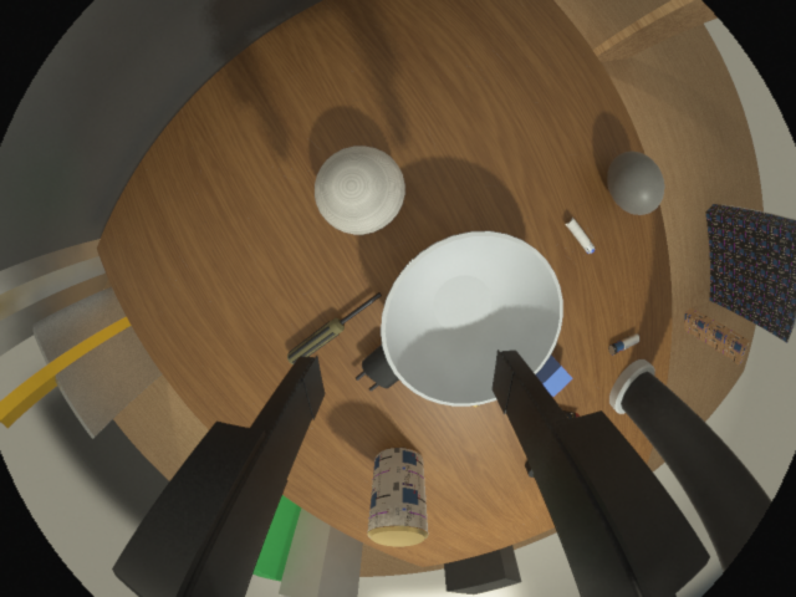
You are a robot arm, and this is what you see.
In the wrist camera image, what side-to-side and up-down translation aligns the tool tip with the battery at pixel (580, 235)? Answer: Right: 171 millimetres, up: 64 millimetres.
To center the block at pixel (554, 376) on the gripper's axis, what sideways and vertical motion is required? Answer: Right: 158 millimetres, down: 81 millimetres.
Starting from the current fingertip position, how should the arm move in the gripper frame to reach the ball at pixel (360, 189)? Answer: Left: 29 millimetres, up: 86 millimetres, forward: 65 millimetres.
